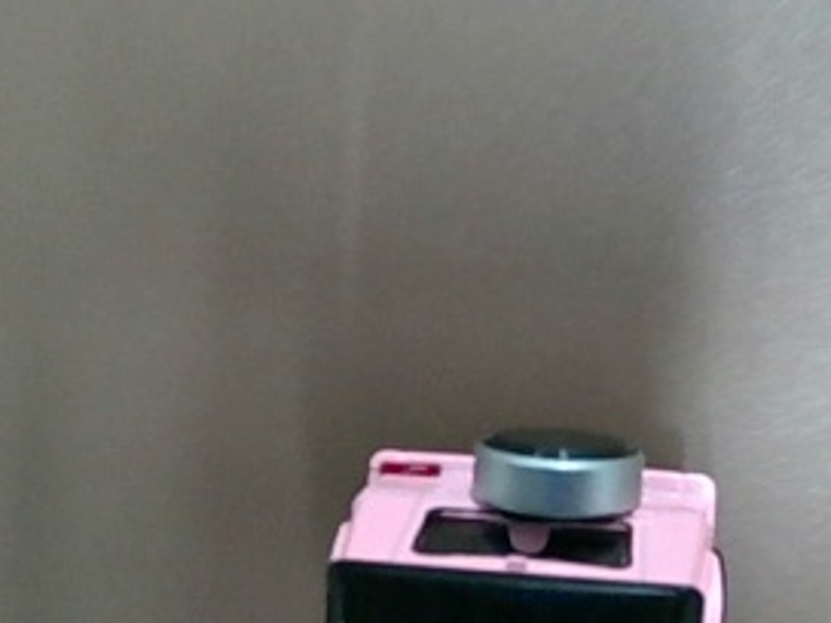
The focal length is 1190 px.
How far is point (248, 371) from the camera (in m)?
0.178
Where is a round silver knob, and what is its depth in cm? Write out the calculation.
Pixel: (533, 471)
Edges: (473, 466), (640, 483)
Span in pixels = sqrt((640 - 473)^2 + (483 - 466)^2) = 168 px
Physical span ≈ 2.0 cm
Distance = focal length * physical span / span in pixels = 1190 * 2.0 / 168 = 14.2 cm
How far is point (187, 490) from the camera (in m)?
0.181
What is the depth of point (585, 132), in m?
0.171
